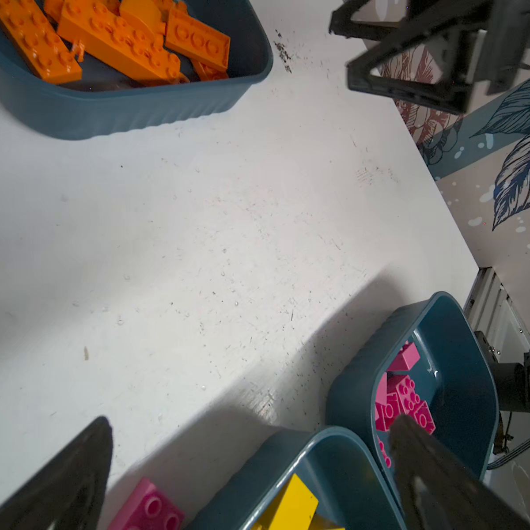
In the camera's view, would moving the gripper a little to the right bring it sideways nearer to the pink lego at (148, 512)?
No.
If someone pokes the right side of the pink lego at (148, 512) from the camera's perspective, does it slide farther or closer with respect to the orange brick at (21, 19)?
Closer.
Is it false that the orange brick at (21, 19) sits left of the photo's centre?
No.
